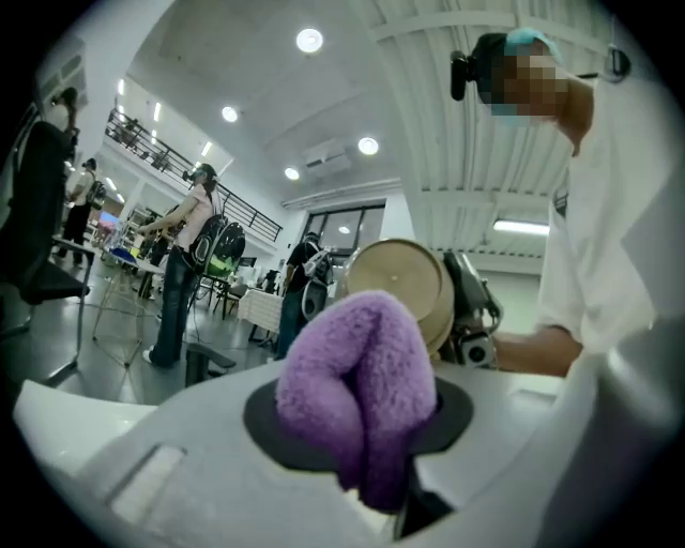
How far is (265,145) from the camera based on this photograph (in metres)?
4.644

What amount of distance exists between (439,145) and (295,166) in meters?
5.860

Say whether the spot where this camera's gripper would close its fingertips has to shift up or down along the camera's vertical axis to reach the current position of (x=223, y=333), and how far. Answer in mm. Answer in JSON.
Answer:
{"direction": "down", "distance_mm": 877}

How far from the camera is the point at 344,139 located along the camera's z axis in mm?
4178

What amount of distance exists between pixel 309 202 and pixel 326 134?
9.385ft

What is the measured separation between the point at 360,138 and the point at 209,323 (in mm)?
5812

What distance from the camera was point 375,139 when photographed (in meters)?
3.939

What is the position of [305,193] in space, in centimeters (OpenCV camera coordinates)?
(-197.4, -346.2, 663.7)

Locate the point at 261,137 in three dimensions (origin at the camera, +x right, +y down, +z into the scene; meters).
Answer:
(-3.142, -4.758, 4.351)

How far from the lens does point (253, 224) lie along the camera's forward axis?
18.491 ft

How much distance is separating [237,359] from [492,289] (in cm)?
469.9

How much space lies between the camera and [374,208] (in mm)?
5511

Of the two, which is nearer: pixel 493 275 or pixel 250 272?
pixel 493 275

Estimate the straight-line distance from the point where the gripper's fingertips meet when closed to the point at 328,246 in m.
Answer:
5.906

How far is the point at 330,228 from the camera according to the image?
6.150 metres

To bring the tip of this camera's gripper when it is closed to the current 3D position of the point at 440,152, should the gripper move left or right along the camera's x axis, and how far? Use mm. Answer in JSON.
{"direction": "right", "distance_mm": 1022}

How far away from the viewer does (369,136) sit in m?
3.888

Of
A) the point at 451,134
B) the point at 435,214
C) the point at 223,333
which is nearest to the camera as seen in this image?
the point at 451,134

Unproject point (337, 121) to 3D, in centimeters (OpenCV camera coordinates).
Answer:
(-35.7, -429.4, 364.7)

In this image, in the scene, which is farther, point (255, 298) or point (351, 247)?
point (351, 247)

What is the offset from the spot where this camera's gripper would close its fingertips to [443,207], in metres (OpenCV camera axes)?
(1.479, -1.074, 2.163)

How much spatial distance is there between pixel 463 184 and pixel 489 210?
701mm

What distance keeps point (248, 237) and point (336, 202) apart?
3.607 m

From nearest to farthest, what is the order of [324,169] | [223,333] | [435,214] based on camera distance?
[223,333]
[435,214]
[324,169]

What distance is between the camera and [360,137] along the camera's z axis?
13.122ft

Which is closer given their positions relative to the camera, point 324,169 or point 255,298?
point 255,298

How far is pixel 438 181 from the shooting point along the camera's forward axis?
1.858 metres
